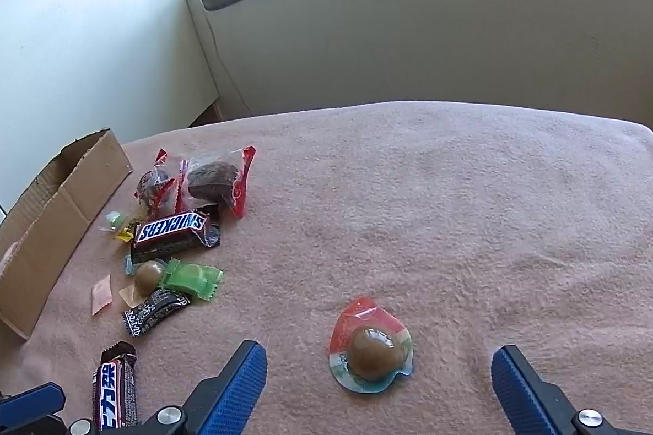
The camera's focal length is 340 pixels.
<question>Jaw opening for the round candy at (375, 353)?</question>
<answer>2.6 centimeters</answer>
<question>What is the depth value of the green candy at (192, 278)?</question>
<answer>20.3 centimeters</answer>
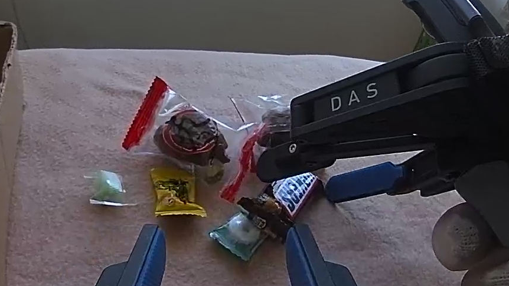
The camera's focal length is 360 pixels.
<question>Jaw opening for the green packet at (238, 234)?</question>
<answer>2.4 centimeters</answer>
<question>What is the depth value of the green packet at (238, 234)?</question>
<answer>20.1 centimeters</answer>
